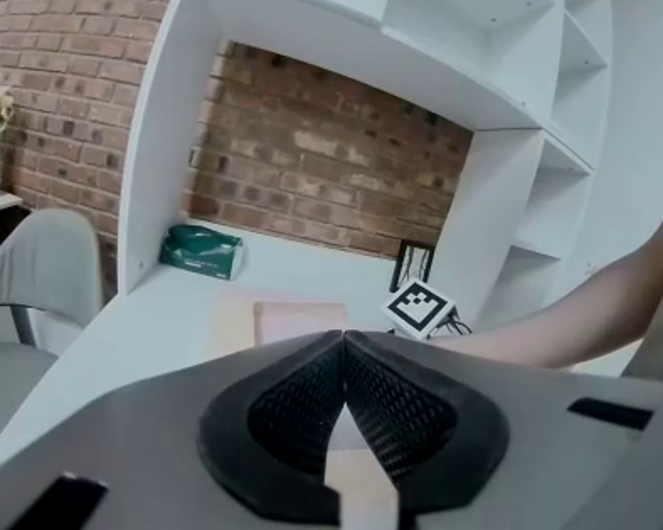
<question>Work out how much farther the spot at pixel x=564, y=226 lies from the camera than the spot at pixel x=559, y=128 does.
(1) 0.172 m
(2) 0.094 m</question>
<answer>(1)</answer>
<question>Work out how much farther the spot at pixel x=477, y=296 lies from the camera than the spot at pixel x=525, y=180 does.
(1) 0.122 m
(2) 0.983 m
(3) 0.244 m
(4) 0.490 m</question>
<answer>(1)</answer>
<question>Work out how much farther the spot at pixel x=123, y=164 lies from the camera than the spot at pixel x=328, y=66 does.
(1) 0.080 m
(2) 0.120 m</question>
<answer>(1)</answer>
<question>Please tell me the depth of the spot at pixel x=278, y=241 as seen from the camera.
(1) 2.213 m
(2) 1.174 m
(3) 4.171 m
(4) 0.623 m</question>
<answer>(4)</answer>
<question>Please determine how far apart the spot at pixel x=525, y=180 and the spot at pixel x=477, y=296 are.
(1) 0.034 m
(2) 0.140 m
(3) 0.069 m
(4) 0.286 m</question>
<answer>(4)</answer>
<question>Tell me the distance between the spot at pixel x=564, y=226 and the spot at pixel x=559, y=128.
(1) 0.301 m
(2) 0.648 m</question>
<answer>(1)</answer>
